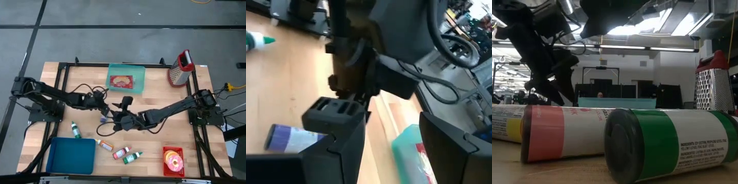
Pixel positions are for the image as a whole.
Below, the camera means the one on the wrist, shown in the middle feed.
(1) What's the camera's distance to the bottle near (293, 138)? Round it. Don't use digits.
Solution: Twenty-two centimetres
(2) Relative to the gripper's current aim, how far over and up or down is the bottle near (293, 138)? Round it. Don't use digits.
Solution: Left thirteen centimetres; down eight centimetres
